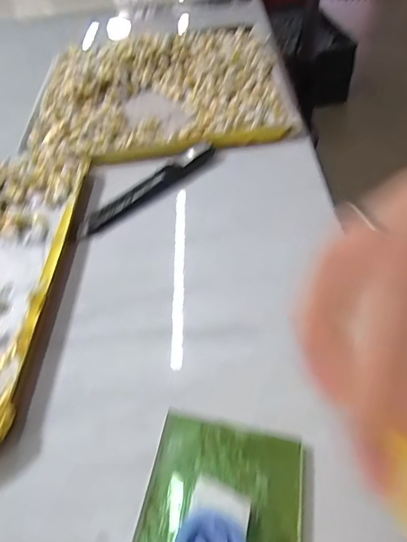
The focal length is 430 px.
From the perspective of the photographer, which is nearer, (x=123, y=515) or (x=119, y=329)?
(x=123, y=515)

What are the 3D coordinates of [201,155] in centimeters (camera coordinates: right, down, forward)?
(-0.1, -9.2, 33.8)

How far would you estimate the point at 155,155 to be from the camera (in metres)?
0.355

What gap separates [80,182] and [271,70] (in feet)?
0.717

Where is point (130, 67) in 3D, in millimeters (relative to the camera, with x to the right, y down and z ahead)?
(-76, -212, 442)

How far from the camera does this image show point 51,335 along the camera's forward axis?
246 millimetres

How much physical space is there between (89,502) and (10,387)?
0.072 m

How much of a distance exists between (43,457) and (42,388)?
1.39 inches

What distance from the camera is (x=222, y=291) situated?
0.835 feet

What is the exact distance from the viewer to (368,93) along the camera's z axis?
168.6 cm

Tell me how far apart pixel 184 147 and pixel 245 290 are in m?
0.157

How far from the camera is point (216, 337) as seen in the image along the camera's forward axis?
9.35 inches

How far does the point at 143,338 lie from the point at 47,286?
0.245 feet

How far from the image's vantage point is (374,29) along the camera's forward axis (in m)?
1.489

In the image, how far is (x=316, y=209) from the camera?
0.294 meters

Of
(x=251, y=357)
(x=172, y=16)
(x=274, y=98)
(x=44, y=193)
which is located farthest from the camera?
(x=172, y=16)

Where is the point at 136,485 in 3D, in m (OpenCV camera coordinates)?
(-0.030, 0.096, 0.190)

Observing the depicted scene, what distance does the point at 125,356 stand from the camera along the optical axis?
23.5cm

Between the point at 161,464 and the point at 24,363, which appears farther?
the point at 24,363

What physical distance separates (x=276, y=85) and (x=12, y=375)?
0.330 meters

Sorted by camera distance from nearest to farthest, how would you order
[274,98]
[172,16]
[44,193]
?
[44,193] < [274,98] < [172,16]

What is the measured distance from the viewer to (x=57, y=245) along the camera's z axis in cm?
29.0

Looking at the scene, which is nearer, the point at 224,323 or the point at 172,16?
the point at 224,323
